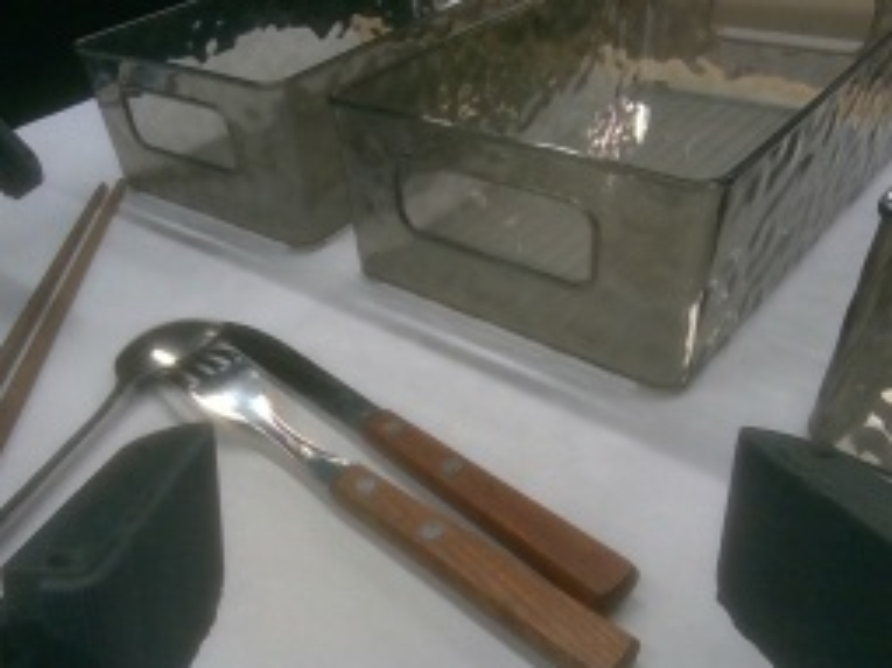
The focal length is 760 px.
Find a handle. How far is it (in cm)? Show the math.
Pixel: (575, 638)
Endpoints: (466, 597), (498, 550)
Span in pixels = sqrt((498 - 466)^2 + (597 - 550)^2) = 57 px
True span ≈ 1.5 cm
Distance from the camera = focal length * true span / span in pixels = 760 * 1.5 / 57 = 20.0 cm
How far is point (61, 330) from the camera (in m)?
0.324
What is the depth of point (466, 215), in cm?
27.0
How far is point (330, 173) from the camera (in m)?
0.338
